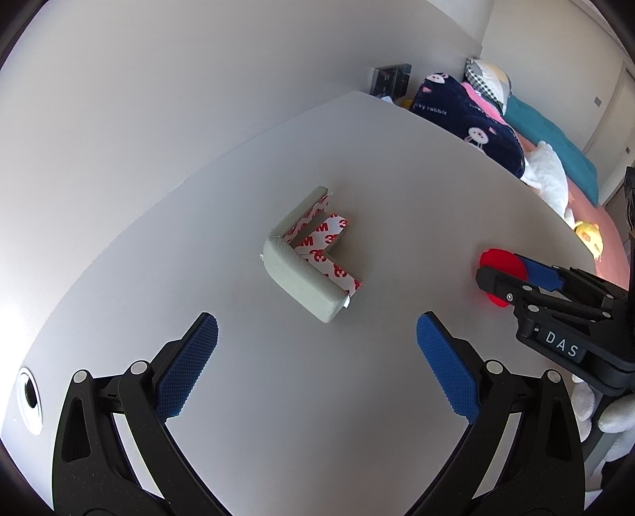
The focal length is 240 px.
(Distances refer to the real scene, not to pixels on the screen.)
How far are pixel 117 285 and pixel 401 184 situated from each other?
249 mm

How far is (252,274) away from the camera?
0.490 feet

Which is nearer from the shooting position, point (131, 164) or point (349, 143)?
point (131, 164)

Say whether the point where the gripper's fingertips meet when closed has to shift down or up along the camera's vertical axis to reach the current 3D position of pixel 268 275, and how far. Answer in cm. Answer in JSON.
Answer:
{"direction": "up", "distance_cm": 2.1}

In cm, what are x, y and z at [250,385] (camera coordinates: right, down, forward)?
(-3.6, 7.1, 11.4)

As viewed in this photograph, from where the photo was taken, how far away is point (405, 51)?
0.353 meters

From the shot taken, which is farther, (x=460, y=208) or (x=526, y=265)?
(x=460, y=208)

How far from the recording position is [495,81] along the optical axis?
38.21 inches

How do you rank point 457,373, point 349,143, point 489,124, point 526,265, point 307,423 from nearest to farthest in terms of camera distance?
point 457,373 < point 307,423 < point 526,265 < point 349,143 < point 489,124

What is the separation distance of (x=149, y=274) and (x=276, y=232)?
100mm

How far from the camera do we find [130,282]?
0.135 meters

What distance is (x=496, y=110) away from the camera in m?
1.007

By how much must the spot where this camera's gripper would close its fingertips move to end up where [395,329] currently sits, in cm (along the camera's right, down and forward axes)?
(4.6, 1.1, 0.7)

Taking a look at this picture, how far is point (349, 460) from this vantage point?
95 millimetres

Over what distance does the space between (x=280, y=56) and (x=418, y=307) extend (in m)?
0.253

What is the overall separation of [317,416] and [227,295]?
87mm

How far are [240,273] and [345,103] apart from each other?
276mm

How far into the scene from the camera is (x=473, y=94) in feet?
1.320

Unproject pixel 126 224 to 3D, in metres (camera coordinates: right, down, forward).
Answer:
(-0.159, -0.023, 0.156)

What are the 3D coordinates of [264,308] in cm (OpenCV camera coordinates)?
(-3.1, 3.3, 13.8)

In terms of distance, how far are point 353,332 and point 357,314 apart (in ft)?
0.038

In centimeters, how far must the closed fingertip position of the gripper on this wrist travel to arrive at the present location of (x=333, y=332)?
1.4

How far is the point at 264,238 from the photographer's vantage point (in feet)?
0.539

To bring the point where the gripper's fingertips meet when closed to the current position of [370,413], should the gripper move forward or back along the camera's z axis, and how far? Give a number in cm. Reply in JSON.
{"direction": "back", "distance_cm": 2.0}

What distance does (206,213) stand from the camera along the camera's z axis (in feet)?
0.562

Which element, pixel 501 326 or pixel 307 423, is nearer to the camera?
pixel 307 423

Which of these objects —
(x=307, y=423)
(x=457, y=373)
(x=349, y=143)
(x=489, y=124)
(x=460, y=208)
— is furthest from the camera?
(x=489, y=124)
